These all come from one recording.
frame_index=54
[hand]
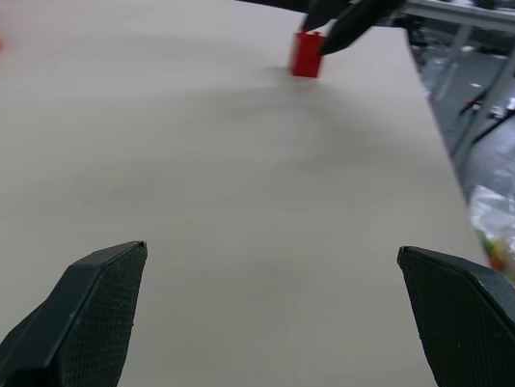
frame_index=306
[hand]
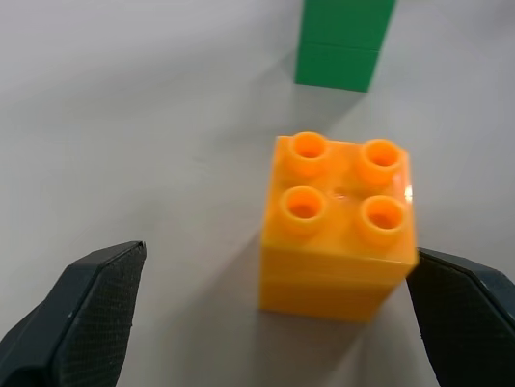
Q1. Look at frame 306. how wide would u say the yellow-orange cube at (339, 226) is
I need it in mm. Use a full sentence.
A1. The width of the yellow-orange cube at (339, 226) is 30mm.

